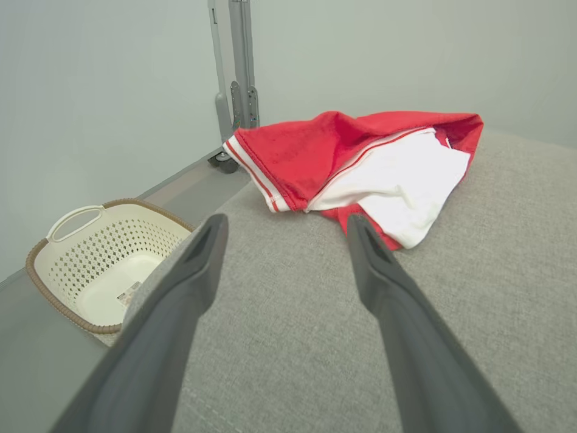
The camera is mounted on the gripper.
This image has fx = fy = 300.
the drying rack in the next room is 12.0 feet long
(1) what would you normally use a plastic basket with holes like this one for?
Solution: it's normally used for holding or carrying laundry.
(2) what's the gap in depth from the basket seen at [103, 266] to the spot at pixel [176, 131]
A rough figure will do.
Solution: 13 centimetres
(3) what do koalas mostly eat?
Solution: they mostly eat eucalyptus leaves.
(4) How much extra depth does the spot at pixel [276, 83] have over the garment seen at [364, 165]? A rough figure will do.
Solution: 64 centimetres
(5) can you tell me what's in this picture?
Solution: a gripper is reaching over a grey fabric surface with a crumpled red and white garment on it, and a cream basket sits off to the left.
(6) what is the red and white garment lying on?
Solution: it's lying on the grey fabric-covered surface.
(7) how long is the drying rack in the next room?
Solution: 12.0 feet
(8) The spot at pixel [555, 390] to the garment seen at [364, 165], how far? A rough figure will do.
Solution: 20 centimetres
